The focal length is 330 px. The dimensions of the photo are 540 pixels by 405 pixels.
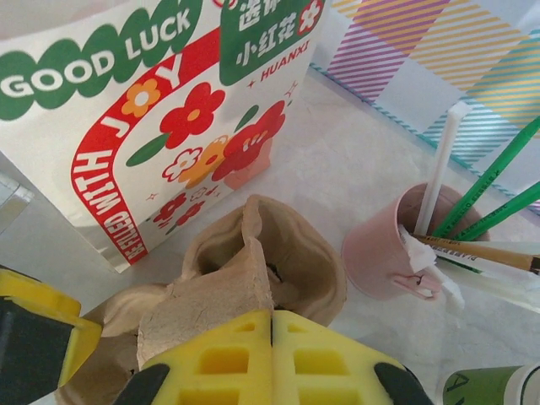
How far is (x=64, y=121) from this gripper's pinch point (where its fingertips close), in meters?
0.110

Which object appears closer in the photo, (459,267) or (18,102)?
(18,102)

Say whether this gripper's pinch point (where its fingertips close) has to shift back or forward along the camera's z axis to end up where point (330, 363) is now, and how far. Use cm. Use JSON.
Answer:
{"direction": "back", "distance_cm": 2.2}

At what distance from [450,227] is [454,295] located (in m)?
0.135

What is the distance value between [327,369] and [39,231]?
348mm

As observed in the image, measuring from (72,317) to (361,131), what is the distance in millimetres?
405

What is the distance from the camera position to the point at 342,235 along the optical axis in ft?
1.299

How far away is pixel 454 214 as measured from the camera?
31.3 cm

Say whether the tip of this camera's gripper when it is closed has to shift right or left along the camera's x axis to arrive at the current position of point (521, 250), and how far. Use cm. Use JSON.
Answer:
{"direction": "right", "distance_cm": 17.1}

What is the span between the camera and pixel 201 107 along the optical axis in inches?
7.43

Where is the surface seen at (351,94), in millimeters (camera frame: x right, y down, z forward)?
(131, -167, 508)

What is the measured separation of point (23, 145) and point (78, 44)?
0.160 feet

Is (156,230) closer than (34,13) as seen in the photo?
No

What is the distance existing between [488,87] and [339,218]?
24.7 centimetres

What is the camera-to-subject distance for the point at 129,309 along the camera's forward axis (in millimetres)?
231

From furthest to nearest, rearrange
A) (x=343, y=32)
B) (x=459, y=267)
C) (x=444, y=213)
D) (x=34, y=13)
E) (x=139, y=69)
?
(x=343, y=32) > (x=444, y=213) > (x=459, y=267) > (x=139, y=69) > (x=34, y=13)

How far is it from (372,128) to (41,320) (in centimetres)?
43.7

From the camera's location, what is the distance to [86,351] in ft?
0.677

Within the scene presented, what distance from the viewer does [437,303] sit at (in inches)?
15.23

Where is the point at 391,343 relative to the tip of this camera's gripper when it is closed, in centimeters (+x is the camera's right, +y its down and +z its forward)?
(13.5, 11.7, 26.4)

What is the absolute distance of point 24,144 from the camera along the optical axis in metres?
0.127

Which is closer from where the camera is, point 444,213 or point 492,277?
point 492,277

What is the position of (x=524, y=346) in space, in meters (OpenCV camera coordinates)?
(0.306, 0.169, 0.389)

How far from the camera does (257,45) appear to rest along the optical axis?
187mm

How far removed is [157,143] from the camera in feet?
0.598

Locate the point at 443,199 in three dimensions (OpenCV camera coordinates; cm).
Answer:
(17.0, -0.4, 31.6)

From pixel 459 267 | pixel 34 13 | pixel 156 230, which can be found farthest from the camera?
pixel 156 230
